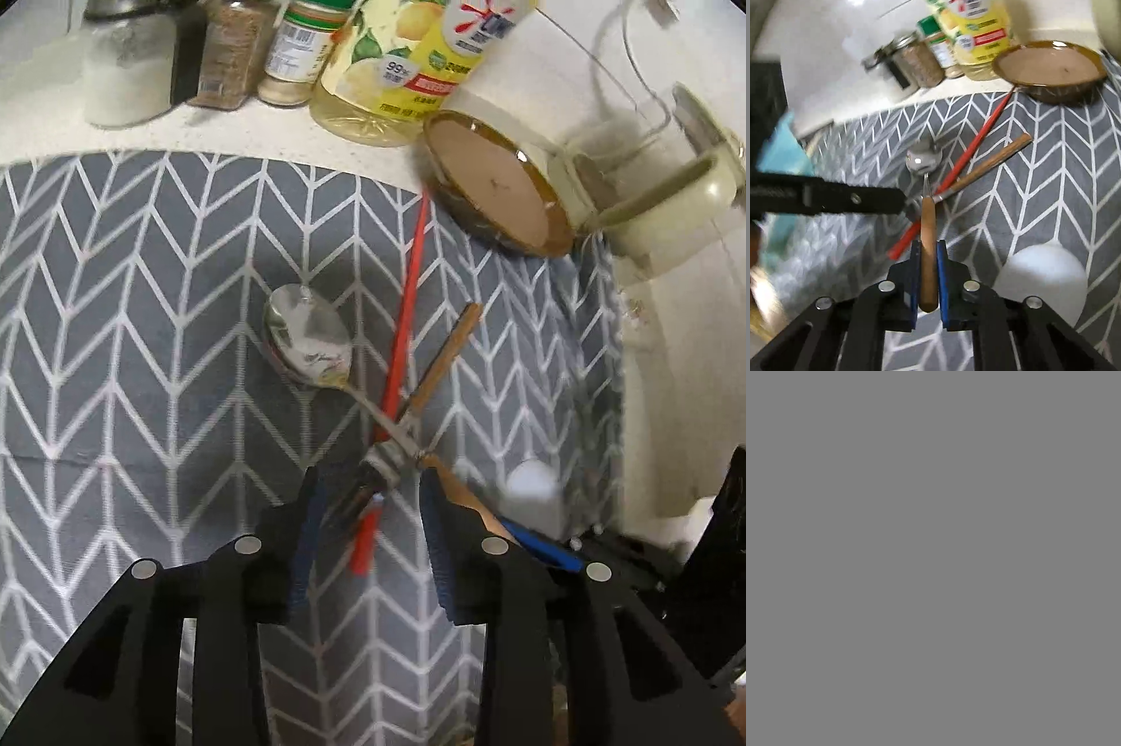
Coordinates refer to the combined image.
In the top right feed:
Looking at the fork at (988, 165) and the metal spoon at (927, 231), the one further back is the fork.
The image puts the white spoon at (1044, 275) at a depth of 0.106 m.
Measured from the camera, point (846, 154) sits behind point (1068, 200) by 0.189 m.
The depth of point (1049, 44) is 0.194 m.
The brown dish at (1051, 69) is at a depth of 0.197 m.
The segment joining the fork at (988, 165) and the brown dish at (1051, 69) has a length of 0.168 m.
